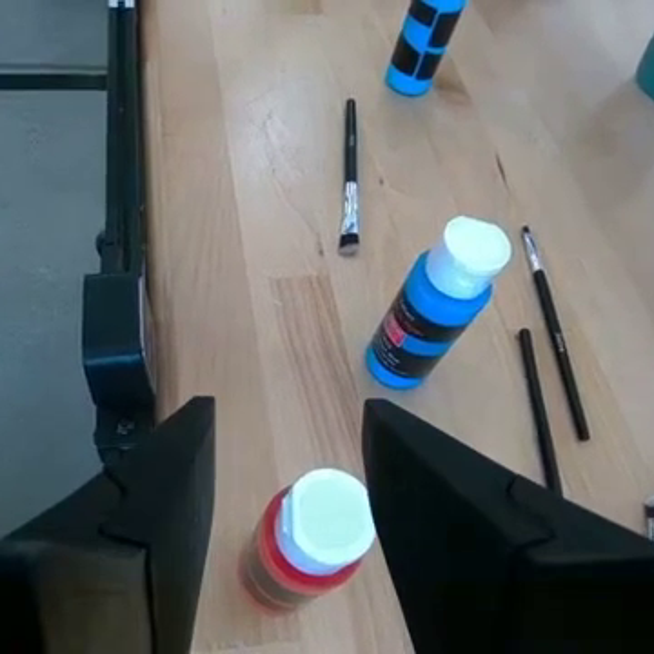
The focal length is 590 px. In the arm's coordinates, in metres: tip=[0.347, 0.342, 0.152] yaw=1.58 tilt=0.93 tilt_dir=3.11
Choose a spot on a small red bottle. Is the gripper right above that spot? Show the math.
Small red bottle: pixel (307, 533)
Where the gripper would land: (259, 536)
Offset right in the image ≈ 0.011 m
Offset up in the image ≈ -0.004 m
Image right, in the arm's axes = (cos(yaw), sin(yaw)) = (cos(1.58), sin(1.58)) = (-0.009, 1.000)
Image up, in the arm's axes = (-sin(yaw), cos(yaw)) = (-1.000, -0.009)
Move = offset right × image right + offset up × image up = 0.011 × (-0.009, 1.000) + (-0.004) × (-1.000, -0.009) = (0.004, 0.011) m
Target = tip + move = (0.347, 0.342) + (0.004, 0.011) = (0.351, 0.353) m
Length of the move = √(0.004² + 0.011²) = 0.012 m
Lined up (within 0.02 m)? 0.012 < 0.02, so yes
